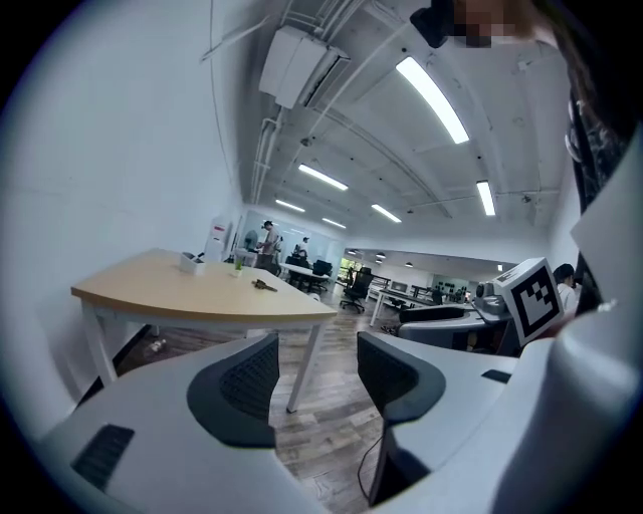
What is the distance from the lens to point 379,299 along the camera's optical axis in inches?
120.25

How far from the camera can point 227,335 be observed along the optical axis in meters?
1.375

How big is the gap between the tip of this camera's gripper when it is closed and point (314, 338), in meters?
0.722

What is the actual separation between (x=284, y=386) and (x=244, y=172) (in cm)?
490.5

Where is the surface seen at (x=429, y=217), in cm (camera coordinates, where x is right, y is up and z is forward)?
(378.4, 143.5, 449.7)

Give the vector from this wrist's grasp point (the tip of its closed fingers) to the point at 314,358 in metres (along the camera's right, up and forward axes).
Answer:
(-0.038, -0.501, 0.635)

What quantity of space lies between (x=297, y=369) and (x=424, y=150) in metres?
3.999

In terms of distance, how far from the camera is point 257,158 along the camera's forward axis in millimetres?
2838

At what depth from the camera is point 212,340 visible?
1189 mm

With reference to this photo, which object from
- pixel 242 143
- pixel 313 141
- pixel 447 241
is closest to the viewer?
pixel 242 143

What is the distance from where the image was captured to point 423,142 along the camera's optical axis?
2.064m

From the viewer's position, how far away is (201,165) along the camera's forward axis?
1.284 metres

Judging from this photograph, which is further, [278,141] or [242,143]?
[278,141]

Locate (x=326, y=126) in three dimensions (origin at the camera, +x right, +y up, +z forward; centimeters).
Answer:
(11.8, 275.8, 257.4)

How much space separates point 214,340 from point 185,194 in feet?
4.966

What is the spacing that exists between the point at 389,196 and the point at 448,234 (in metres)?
2.295

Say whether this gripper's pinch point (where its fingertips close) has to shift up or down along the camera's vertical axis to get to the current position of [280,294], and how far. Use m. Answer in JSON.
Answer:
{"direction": "down", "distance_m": 0.146}

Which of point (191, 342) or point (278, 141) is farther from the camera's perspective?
point (278, 141)

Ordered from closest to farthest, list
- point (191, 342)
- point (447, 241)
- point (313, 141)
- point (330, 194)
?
1. point (191, 342)
2. point (313, 141)
3. point (447, 241)
4. point (330, 194)

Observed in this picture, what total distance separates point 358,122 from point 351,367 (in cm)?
366.9

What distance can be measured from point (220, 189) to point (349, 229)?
4598 mm

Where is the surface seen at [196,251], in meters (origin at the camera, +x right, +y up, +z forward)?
(-1.964, 0.113, 2.008)

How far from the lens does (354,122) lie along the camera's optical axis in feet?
6.778

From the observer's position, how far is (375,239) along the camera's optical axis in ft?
18.760

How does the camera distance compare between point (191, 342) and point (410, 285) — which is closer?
point (191, 342)

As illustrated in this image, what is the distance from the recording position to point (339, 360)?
149.6 centimetres

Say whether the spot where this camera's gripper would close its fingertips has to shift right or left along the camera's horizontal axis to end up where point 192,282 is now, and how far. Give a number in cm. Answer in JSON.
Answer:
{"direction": "left", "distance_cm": 56.9}
